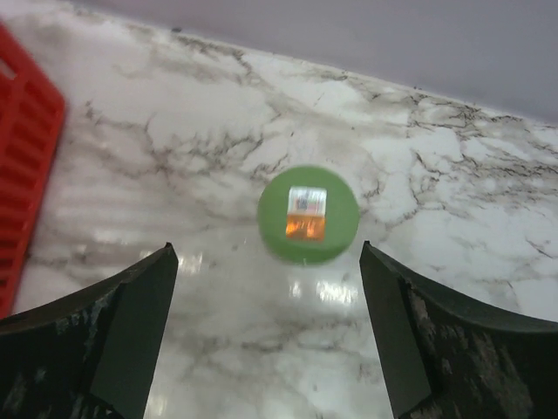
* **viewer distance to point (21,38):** 29 centimeters.
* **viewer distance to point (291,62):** 29 centimeters.
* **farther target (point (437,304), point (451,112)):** Point (451,112).
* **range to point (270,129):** 28 centimeters.
